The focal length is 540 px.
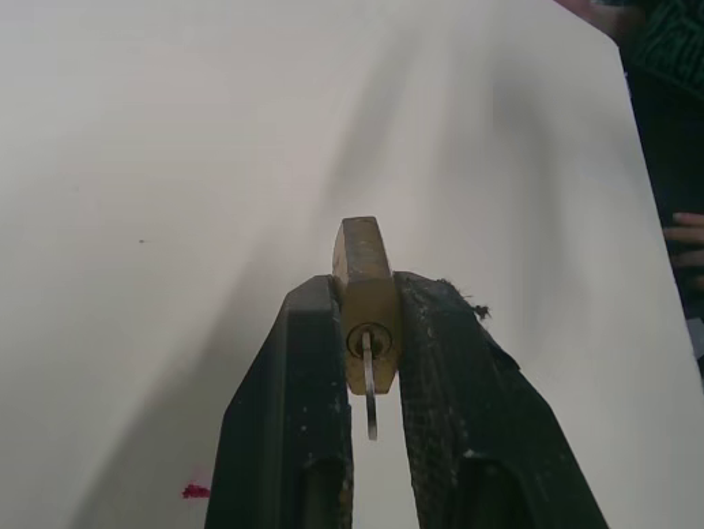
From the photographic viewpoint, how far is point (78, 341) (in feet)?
0.402

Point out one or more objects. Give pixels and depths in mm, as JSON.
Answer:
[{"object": "key", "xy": [369, 383], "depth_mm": 93}]

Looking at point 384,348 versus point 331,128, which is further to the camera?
point 331,128

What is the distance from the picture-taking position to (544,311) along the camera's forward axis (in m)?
0.219

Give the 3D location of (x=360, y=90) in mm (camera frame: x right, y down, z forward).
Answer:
(3, -79, 240)

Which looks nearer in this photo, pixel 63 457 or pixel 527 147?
pixel 63 457

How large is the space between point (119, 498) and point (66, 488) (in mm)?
11

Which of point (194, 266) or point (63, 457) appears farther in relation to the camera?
point (194, 266)

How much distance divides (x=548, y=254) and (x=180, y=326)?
16.9cm

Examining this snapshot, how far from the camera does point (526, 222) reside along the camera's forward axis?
24.7 centimetres

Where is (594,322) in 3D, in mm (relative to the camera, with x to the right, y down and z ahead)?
(101, 24, 231)

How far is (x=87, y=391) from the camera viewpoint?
0.118 m

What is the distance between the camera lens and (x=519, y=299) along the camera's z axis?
21.5 centimetres

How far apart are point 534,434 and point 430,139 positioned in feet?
0.645

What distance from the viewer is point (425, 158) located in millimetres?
236

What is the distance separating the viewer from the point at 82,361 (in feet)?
0.396

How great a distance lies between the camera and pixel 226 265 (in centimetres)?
15.5

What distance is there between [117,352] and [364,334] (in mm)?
67
